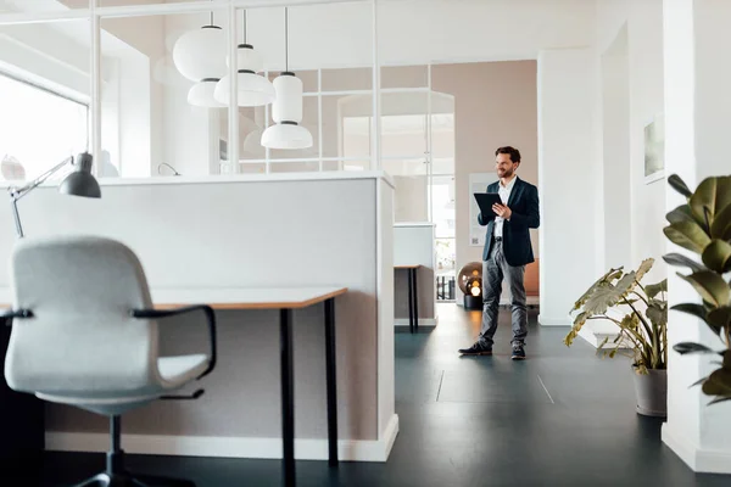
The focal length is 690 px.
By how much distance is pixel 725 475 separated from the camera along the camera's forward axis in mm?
2527

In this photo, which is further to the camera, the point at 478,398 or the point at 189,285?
the point at 478,398

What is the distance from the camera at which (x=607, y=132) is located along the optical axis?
669cm

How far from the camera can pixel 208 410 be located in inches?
117

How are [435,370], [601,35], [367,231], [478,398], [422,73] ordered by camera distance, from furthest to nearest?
[422,73] > [601,35] > [435,370] > [478,398] > [367,231]

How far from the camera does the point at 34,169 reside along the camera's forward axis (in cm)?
684

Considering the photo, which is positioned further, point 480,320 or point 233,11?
point 480,320

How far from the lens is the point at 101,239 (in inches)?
72.4

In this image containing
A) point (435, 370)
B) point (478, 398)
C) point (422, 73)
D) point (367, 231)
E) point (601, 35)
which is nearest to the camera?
point (367, 231)

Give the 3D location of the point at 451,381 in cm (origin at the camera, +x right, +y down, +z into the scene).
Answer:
(53, 85, 427)

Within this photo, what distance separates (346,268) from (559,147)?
5009 millimetres

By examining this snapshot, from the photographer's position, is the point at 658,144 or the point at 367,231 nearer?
the point at 367,231

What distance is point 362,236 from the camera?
2871mm

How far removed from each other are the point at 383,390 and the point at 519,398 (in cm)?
117

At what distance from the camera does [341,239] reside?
2.88 meters

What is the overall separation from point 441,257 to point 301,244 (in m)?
9.83

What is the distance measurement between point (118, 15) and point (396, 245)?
4.36 meters

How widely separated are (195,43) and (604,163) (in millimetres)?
4118

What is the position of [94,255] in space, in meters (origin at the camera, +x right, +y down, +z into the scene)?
(-0.72, 0.03, 1.84)

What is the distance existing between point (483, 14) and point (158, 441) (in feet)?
19.4

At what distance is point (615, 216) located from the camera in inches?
259

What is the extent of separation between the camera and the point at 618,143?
262 inches

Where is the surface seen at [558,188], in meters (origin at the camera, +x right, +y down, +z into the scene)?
(2.03, -0.58, 7.28)
